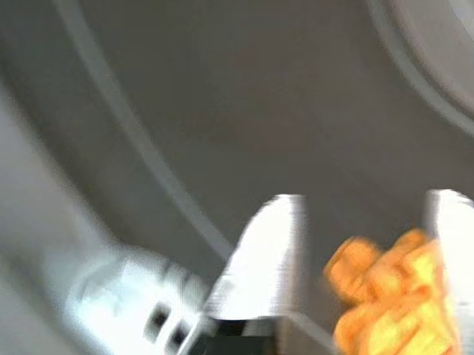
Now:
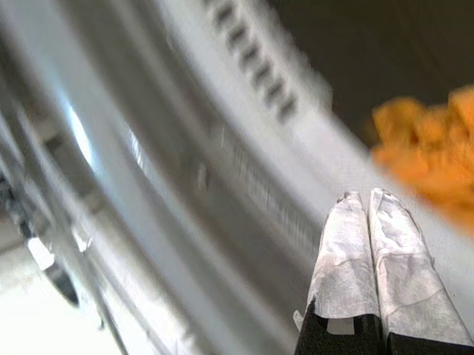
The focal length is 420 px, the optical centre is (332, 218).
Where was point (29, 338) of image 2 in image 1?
out of view
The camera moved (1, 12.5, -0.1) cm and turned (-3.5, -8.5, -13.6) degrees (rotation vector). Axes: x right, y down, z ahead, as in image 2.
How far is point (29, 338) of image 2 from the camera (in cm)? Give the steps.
Same point in image 1: out of view, so can't triangulate
Depth by eye ≈ 133.2 cm
